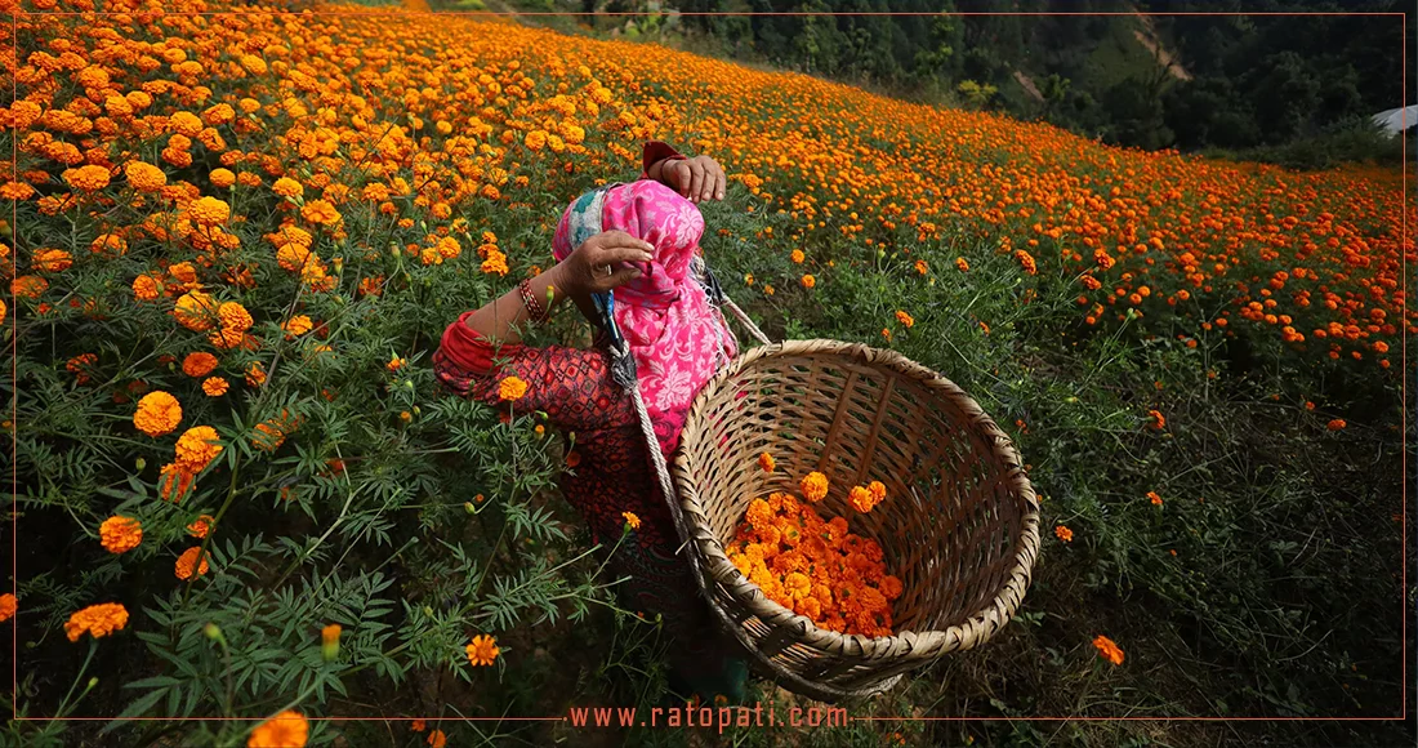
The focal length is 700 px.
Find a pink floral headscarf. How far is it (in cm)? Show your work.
Position in the image: (663, 301)
Endpoints: (637, 182), (674, 449)
Apparent span = √((674 - 637)² + (449 - 182)²) = 270 px
Actual span ≈ 38.9 cm
Distance = focal length × actual span / apparent span = 700 × 38.9 / 270 = 100.9 cm
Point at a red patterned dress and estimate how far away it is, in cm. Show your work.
Position in the image: (598, 463)
Endpoints: (467, 314), (713, 667)
Apparent span = √((713 - 467)² + (667 - 314)²) = 430 px
Actual span ≈ 63.3 cm
Distance = focal length × actual span / apparent span = 700 × 63.3 / 430 = 103.0 cm
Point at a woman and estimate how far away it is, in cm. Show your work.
Position in the image: (607, 410)
Endpoints: (594, 194), (679, 691)
Apparent span = √((679 - 594)² + (691 - 194)²) = 504 px
Actual span ≈ 71.8 cm
Distance = focal length × actual span / apparent span = 700 × 71.8 / 504 = 99.7 cm
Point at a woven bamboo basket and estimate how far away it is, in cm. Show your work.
Position in the image: (917, 522)
Endpoints: (709, 383), (1002, 624)
Apparent span = √((1002 - 709)² + (624 - 383)²) = 379 px
Actual span ≈ 61.9 cm
Distance = focal length × actual span / apparent span = 700 × 61.9 / 379 = 114.3 cm
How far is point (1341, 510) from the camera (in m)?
1.44
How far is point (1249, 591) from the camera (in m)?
1.36
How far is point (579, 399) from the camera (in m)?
0.93
